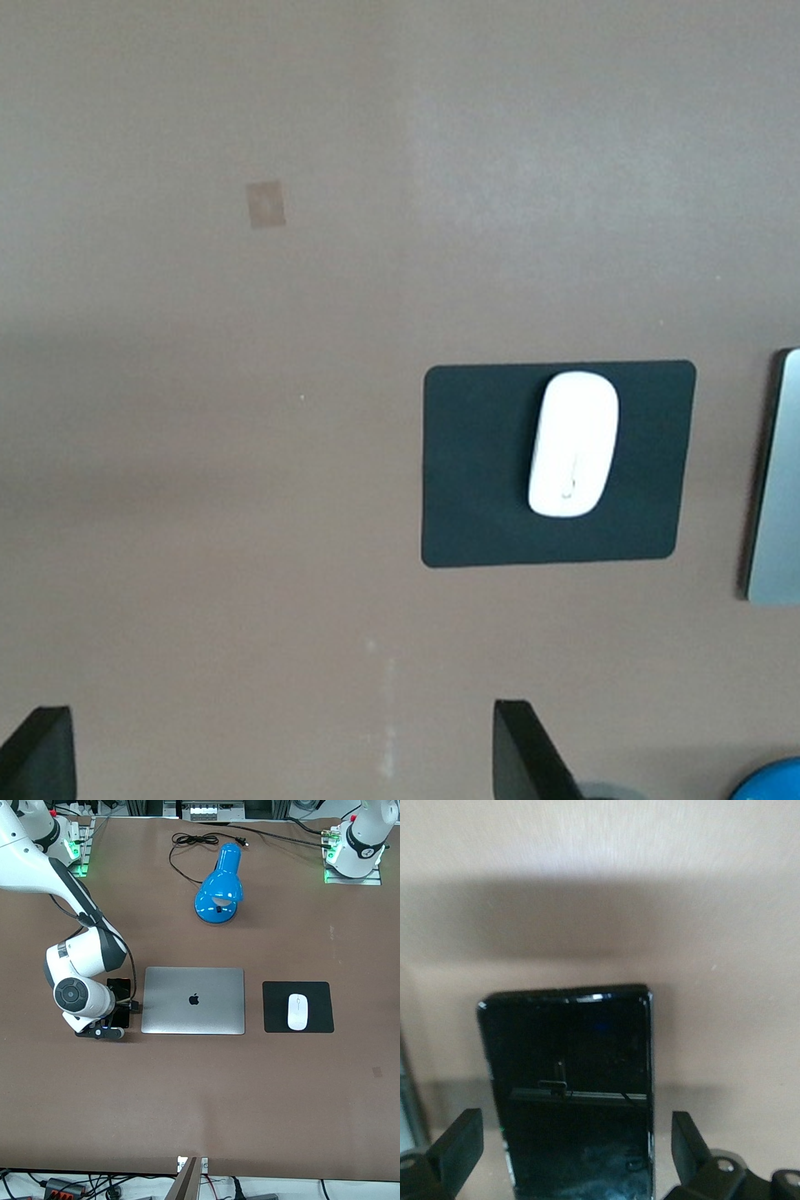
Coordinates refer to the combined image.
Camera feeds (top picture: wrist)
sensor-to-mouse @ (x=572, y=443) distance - 0.526m
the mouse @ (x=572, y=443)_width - 0.061m
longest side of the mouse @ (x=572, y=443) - 0.112m
